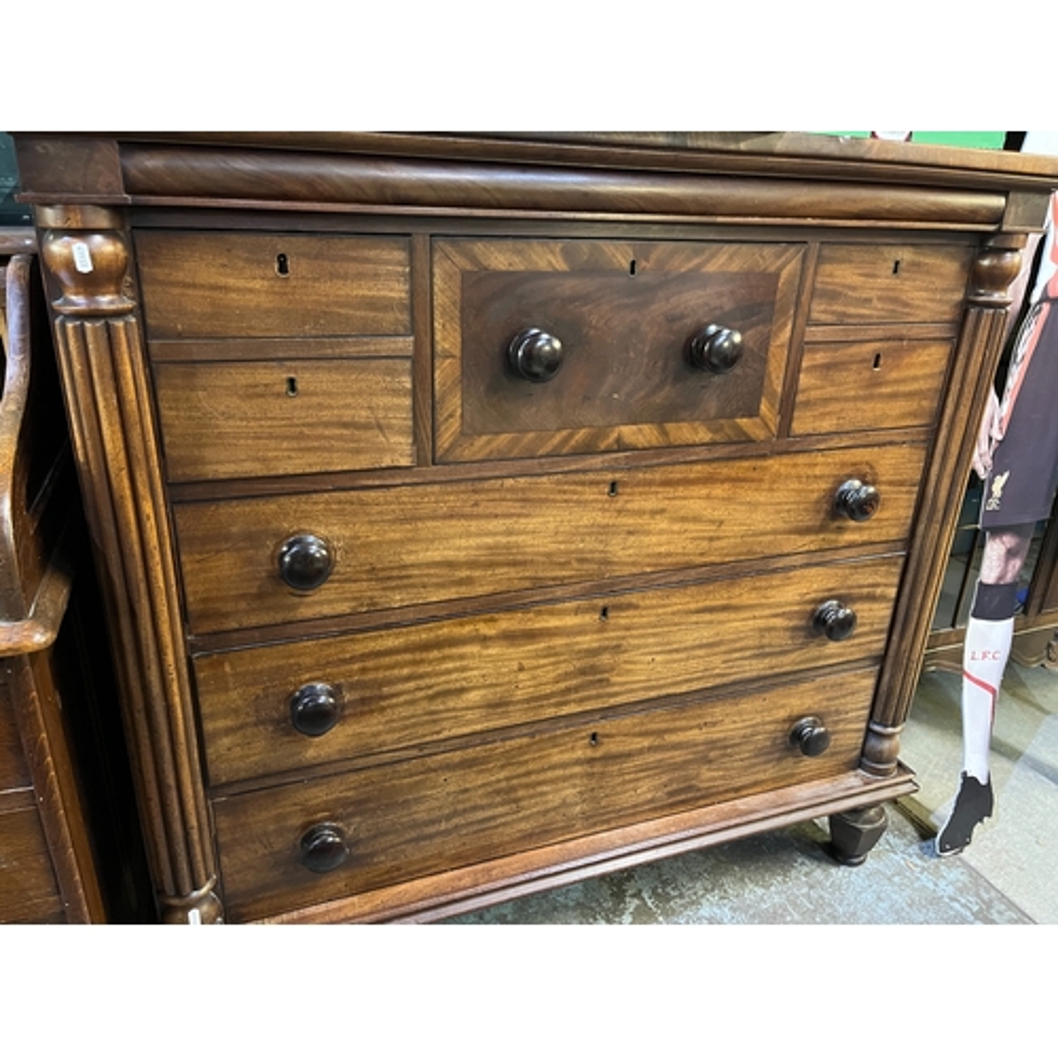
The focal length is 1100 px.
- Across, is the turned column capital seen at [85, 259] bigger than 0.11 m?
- no
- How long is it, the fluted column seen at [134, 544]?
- I'd guess 0.82 m.
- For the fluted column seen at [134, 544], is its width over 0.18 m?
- no
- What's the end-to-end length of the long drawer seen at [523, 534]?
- Roughly 0.98 m at its longest.
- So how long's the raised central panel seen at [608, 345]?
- Approximately 0.46 m.
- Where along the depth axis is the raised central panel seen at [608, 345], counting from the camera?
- It's roughly 1.42 m from the lens.
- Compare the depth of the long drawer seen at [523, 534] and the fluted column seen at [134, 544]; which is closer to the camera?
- The fluted column sits closer.
